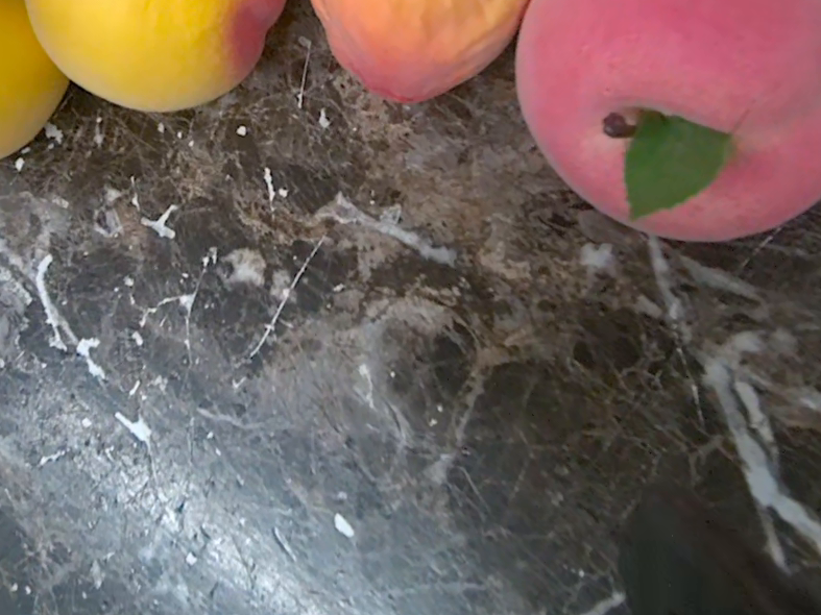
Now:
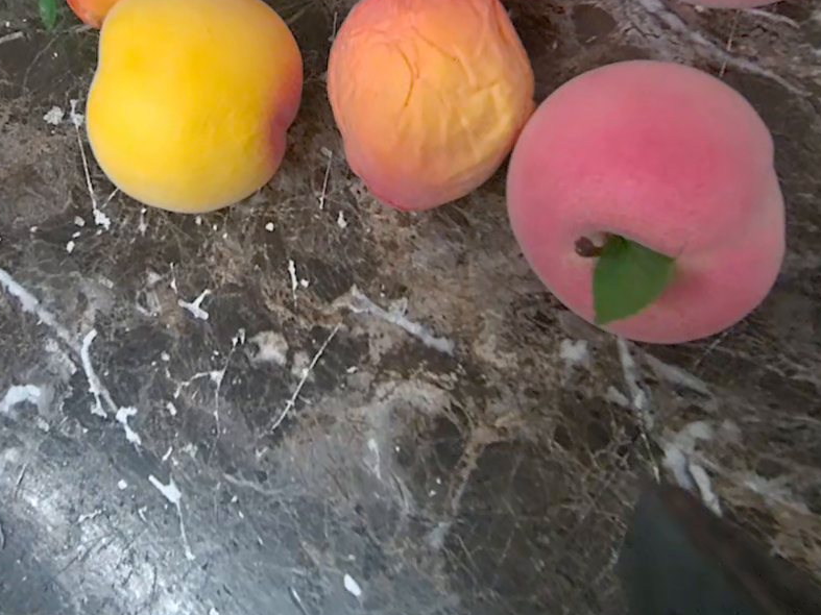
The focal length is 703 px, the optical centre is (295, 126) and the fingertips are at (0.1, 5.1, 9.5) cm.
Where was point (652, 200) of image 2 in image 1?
[704, 59]
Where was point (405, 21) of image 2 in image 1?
out of view
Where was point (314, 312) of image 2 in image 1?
[294, 224]
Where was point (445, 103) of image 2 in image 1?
out of view
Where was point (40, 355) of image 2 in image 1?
out of view
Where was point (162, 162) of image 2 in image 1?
[115, 47]
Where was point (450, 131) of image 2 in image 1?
out of view
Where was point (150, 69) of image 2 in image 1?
out of view
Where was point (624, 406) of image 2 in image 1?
[656, 317]
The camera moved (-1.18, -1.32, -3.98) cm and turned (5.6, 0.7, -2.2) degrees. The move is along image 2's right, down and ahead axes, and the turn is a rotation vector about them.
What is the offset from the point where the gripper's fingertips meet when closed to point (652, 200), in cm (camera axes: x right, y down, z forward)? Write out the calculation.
Match in image 1: (704, 59)
Lens distortion: small, but non-square pixels can throw off triangulation
Depth ≈ 18.5 cm
Right of the camera = (x − centre x) × depth / focal length = (652 − 295) × 18.5 / 703 = 9.4 cm
Down from the camera = (y − centre y) × depth / focal length = (200 − 126) × 18.5 / 703 = 1.9 cm
From the fingertips = (right, down, depth) − fingertips = (9.4, 1.9, 18.5) − (0.1, 5.1, 9.5) = (9.3, -3.2, 9.0) cm
Between the fingers? no
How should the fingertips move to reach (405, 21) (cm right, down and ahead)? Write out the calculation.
Match in image 1: out of view, so can't triangulate
Depth ≈ 21.9 cm
Right of the camera ≈ 3.4 cm
Down from the camera ≈ -3.1 cm
From the fingertips = (right, down, depth) − fingertips = (3.4, -3.1, 21.9) − (0.1, 5.1, 9.5) = (3.3, -8.2, 12.4) cm
Between the fingers? no
